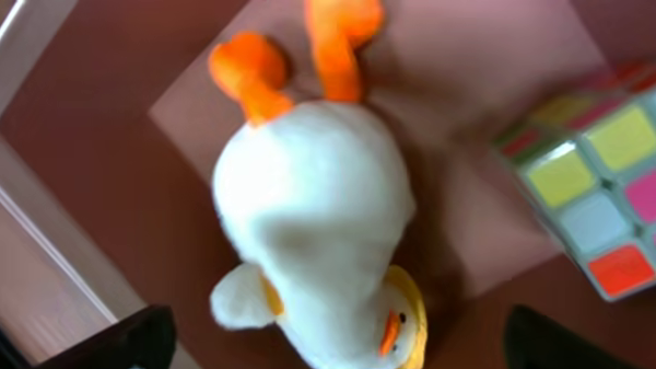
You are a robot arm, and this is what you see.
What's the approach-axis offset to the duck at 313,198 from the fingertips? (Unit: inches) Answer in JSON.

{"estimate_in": 1.5}

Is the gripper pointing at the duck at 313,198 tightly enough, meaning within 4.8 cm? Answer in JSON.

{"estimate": true}

